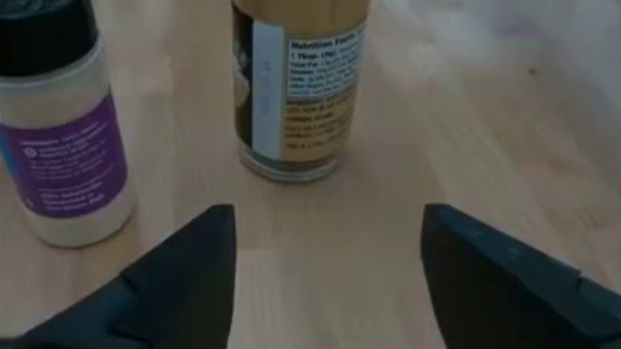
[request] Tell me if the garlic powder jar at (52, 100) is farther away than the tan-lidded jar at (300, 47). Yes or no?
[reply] no
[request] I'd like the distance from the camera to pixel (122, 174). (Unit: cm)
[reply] 23 centimeters
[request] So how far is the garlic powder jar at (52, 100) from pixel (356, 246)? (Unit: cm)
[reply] 14 centimeters
